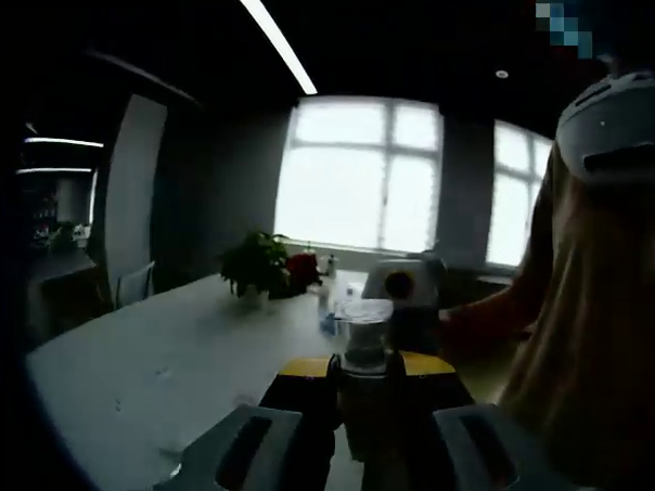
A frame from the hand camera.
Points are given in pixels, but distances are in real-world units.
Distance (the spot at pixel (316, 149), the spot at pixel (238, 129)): 1.11 metres
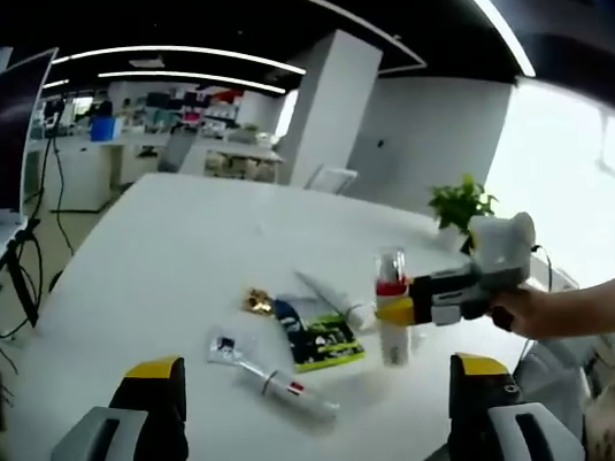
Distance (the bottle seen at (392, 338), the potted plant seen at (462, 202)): 0.94 metres
